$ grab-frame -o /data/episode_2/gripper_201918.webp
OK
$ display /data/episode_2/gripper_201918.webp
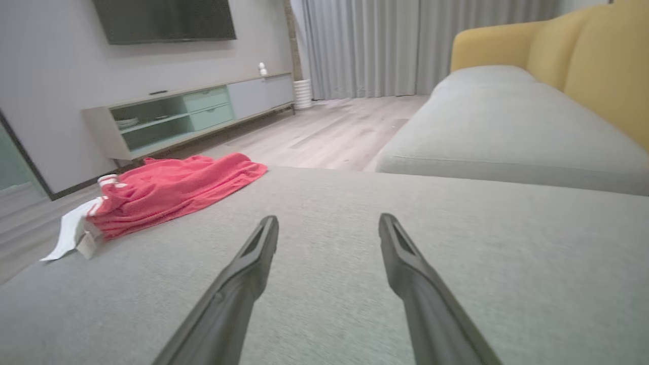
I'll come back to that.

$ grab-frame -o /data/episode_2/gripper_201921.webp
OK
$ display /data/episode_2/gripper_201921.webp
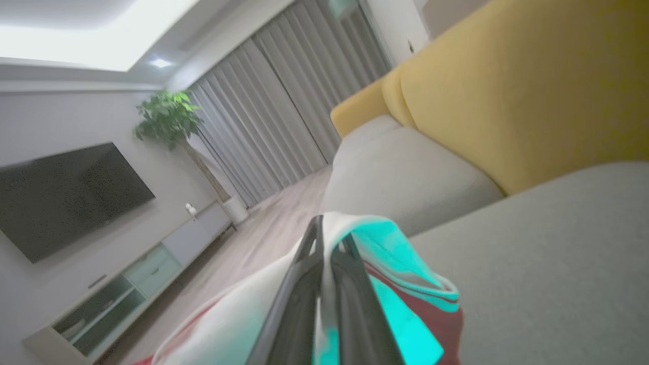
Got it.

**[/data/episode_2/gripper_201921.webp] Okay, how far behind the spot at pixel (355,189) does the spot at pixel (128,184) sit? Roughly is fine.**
approx. 65 inches

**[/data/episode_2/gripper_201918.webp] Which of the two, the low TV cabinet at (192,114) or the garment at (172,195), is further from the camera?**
the low TV cabinet

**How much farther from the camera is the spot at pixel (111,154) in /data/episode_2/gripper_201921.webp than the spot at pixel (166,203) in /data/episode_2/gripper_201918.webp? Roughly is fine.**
85 inches

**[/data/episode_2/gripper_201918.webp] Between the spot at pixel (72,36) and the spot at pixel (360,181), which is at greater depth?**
the spot at pixel (72,36)

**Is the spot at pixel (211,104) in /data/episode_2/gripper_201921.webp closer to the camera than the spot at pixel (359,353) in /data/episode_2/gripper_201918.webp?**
no

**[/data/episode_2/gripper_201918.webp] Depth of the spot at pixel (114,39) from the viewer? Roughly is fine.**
approx. 67 inches

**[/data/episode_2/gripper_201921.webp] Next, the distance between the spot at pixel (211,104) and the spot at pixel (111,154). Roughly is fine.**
approx. 66 inches

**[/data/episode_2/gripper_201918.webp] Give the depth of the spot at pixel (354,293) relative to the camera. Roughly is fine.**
approx. 8 inches

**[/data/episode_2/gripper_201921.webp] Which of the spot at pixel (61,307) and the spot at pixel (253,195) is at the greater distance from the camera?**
the spot at pixel (253,195)

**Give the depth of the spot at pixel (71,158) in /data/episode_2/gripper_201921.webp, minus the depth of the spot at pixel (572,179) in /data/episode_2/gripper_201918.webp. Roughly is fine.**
68 inches

